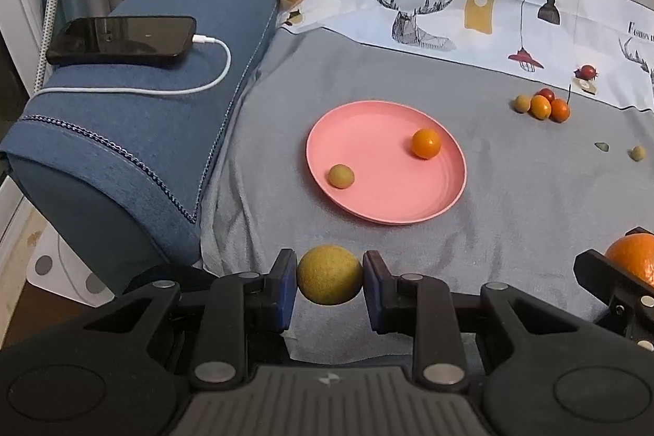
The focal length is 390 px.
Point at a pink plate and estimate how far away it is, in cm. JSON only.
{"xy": [395, 189], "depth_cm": 46.3}
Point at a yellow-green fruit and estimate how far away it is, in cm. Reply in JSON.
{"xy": [329, 276], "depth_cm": 12.7}
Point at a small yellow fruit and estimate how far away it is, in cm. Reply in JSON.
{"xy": [523, 101], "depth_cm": 58.4}
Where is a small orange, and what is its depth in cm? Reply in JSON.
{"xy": [640, 253], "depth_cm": 13.2}
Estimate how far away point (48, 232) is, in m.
0.83
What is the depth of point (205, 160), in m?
0.41
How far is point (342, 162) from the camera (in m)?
0.48
